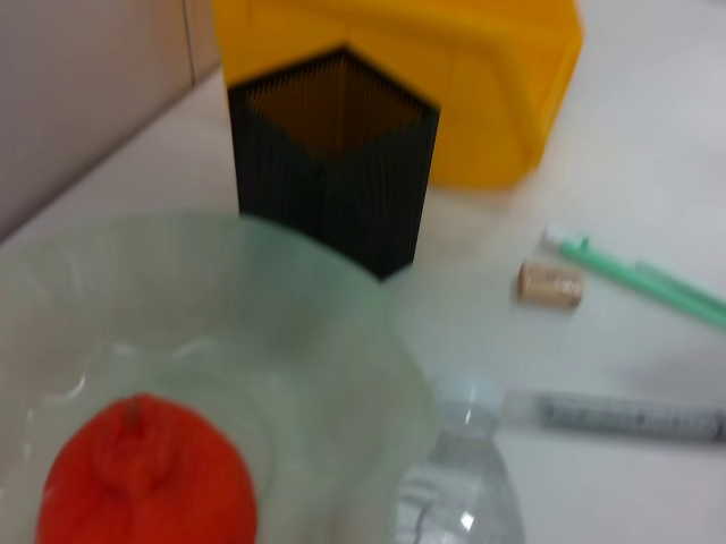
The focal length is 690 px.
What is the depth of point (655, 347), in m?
0.369
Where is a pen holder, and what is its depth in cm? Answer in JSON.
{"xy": [335, 159], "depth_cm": 29.0}
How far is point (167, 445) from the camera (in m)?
0.238
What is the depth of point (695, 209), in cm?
44.8
